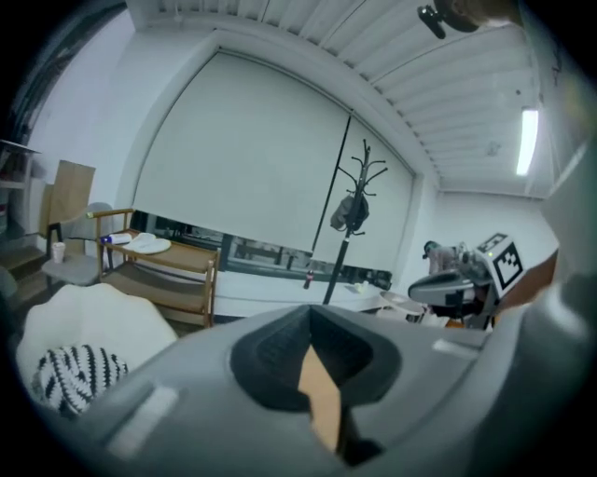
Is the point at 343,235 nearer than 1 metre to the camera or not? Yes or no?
No.
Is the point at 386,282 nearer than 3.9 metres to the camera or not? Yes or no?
Yes.
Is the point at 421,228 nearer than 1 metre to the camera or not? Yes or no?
No.
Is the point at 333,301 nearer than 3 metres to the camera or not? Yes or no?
Yes.
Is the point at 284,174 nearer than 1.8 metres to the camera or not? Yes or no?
Yes.
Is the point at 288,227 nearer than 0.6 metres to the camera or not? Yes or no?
No.
